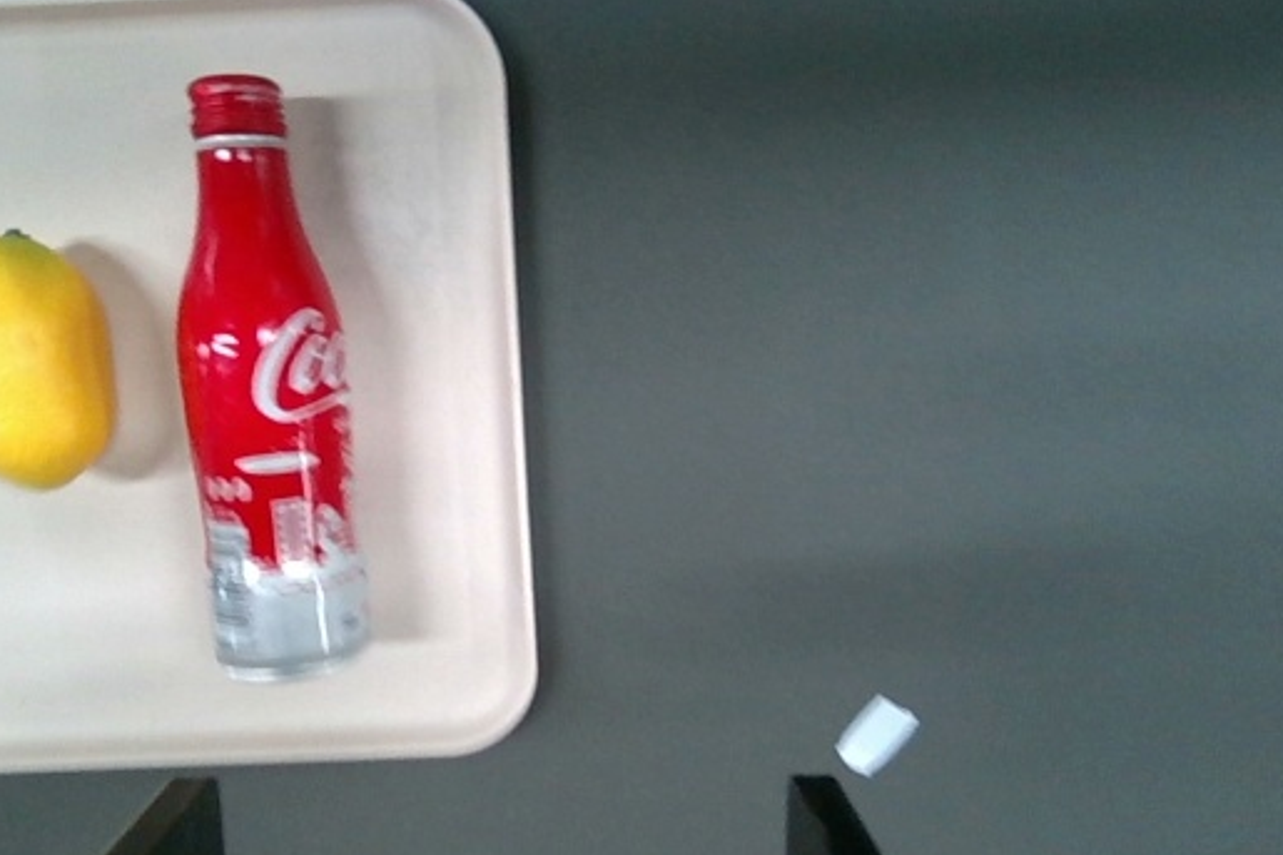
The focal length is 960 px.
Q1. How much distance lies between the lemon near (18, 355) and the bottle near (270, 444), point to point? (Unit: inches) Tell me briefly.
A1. Estimated: 3.3 inches.

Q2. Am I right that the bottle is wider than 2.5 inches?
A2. no

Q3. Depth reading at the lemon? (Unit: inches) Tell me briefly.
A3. That's 11.5 inches.

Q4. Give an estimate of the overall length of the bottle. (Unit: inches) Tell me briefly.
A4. I'd put the bottle at 7.2 inches.

